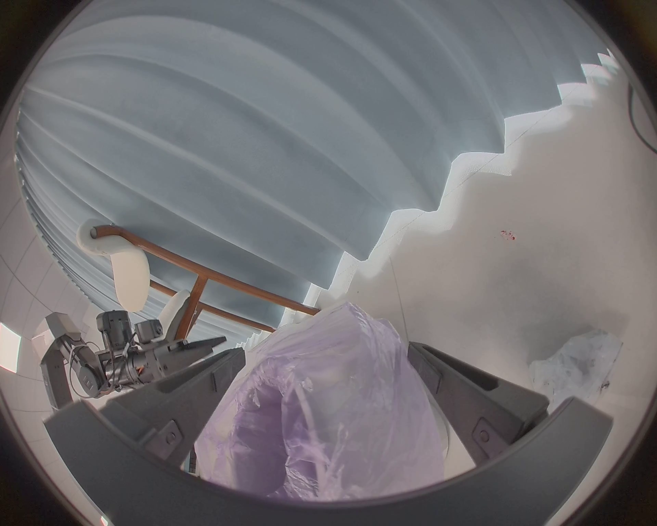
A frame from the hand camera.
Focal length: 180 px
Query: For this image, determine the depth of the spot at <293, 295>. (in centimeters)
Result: about 66.2cm
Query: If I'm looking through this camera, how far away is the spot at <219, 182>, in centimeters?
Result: about 38.2cm
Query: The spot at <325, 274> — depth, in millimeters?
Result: about 564mm
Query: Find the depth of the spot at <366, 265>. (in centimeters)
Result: about 50.8cm
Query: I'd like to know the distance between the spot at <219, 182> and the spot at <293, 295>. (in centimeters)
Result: about 45.4cm
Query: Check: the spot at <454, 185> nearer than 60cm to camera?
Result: yes
